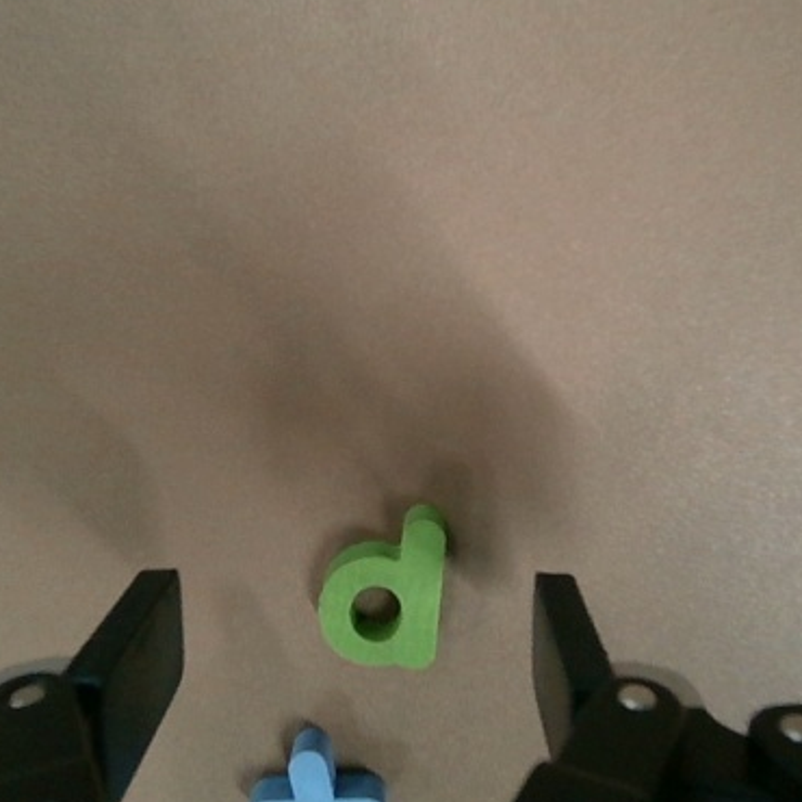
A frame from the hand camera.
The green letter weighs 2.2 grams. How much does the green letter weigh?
2.2 grams
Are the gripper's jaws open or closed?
Open
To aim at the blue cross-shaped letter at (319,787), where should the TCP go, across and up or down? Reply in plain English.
Shift it 8 millimeters left and 37 millimeters down.
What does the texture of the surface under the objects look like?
It is plain brownish-beige with a fine, slightly grainy look.
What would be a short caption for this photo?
Toy letters between gripper jaws
